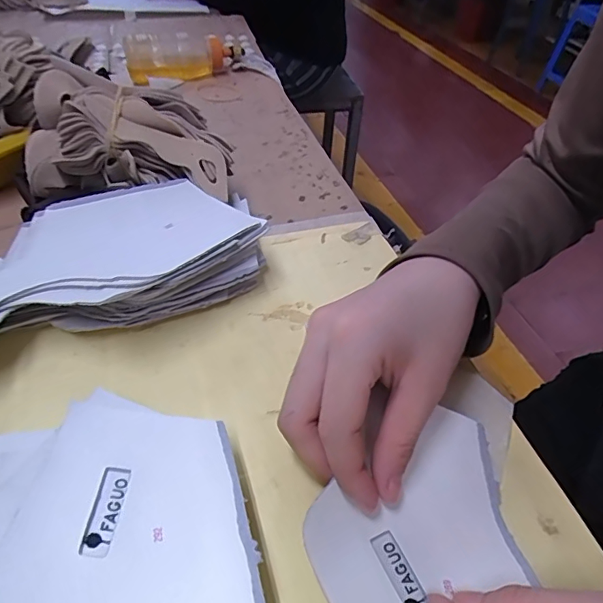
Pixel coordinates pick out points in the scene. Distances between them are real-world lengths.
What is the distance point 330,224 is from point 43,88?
228 mm

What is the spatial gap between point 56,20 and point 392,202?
1.217 m

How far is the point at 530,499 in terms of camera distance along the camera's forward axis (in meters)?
0.229

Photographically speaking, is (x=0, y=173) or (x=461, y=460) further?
(x=0, y=173)

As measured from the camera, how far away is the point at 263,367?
27.9cm

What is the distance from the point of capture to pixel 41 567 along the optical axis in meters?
0.173

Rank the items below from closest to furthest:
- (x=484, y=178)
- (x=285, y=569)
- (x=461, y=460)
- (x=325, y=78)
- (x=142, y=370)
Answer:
(x=285, y=569) < (x=461, y=460) < (x=142, y=370) < (x=325, y=78) < (x=484, y=178)

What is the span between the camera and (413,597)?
197 mm

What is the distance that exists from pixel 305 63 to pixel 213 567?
1132 mm

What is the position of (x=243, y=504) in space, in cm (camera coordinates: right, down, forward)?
(-2.4, 8.4, 19.7)

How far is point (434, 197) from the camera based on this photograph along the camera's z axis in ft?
6.919

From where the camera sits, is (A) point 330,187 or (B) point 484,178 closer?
(A) point 330,187

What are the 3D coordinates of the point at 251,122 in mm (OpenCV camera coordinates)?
(-54, -191, 505)

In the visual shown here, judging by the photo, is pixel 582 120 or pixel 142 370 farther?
pixel 582 120

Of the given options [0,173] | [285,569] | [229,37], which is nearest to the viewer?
[285,569]

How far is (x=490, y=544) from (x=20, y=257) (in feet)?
0.932

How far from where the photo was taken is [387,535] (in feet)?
0.699

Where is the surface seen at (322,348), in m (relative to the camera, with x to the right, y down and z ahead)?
(0.010, 0.021, 0.215)

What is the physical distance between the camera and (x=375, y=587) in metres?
0.198

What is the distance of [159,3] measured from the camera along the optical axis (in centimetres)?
105.3

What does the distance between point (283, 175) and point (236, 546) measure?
0.326 metres

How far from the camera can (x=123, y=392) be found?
261mm

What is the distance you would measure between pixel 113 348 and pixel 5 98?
0.240 meters
